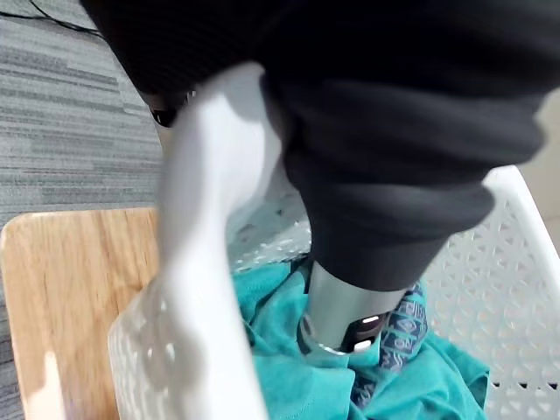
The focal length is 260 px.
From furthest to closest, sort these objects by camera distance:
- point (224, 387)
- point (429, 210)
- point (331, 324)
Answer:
point (331, 324) → point (429, 210) → point (224, 387)

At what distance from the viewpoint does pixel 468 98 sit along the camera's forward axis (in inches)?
2.14

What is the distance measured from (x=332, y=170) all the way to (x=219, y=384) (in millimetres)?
58

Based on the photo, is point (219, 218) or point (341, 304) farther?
point (341, 304)

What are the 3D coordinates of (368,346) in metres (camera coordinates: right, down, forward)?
(0.037, 0.057, 0.119)

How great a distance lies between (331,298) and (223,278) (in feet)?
0.173

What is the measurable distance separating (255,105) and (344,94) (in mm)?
24

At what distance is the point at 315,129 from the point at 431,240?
50 mm

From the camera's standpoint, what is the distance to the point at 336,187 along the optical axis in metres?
0.076

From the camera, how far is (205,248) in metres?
0.065

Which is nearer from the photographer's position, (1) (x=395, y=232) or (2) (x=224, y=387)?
(2) (x=224, y=387)

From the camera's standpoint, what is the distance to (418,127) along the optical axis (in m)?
0.065

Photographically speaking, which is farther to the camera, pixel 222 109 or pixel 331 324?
pixel 331 324

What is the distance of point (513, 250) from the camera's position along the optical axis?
0.214 m

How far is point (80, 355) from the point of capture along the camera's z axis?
0.520 ft

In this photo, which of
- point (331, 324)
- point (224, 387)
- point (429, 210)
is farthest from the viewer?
point (331, 324)

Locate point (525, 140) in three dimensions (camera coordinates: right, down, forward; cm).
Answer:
(5.5, -1.8, 6.1)

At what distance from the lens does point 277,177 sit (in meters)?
0.088

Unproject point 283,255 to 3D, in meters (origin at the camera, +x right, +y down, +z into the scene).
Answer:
(-0.002, 0.022, 0.157)

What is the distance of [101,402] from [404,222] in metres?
0.182

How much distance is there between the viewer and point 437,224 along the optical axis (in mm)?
78

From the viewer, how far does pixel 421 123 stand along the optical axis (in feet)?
0.210
